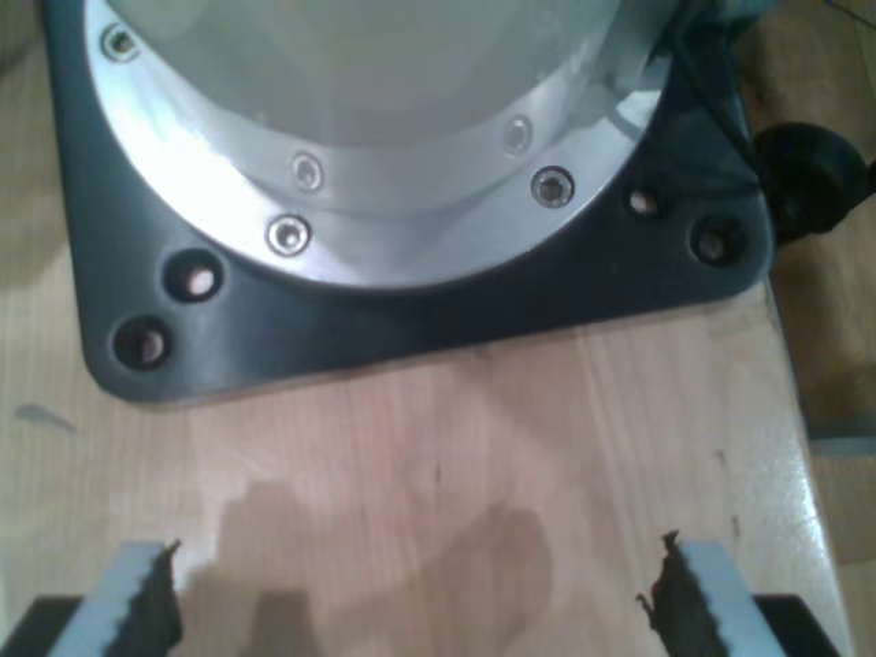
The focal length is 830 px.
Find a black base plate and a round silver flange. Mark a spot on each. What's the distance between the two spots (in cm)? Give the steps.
Black base plate: pixel (268, 327), depth ≈ 17.6 cm
Round silver flange: pixel (233, 174), depth ≈ 16.9 cm
Difference in the image plane ≈ 3.1 cm
Depth difference = 17.6 - 16.9 = 0.7 cm
Straight-line distance = √(difference in the image plane² + depth difference²) = √(3.1² + 0.7²) = 3.2 cm
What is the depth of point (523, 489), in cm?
17.6
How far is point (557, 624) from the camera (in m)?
0.173
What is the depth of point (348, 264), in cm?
16.7
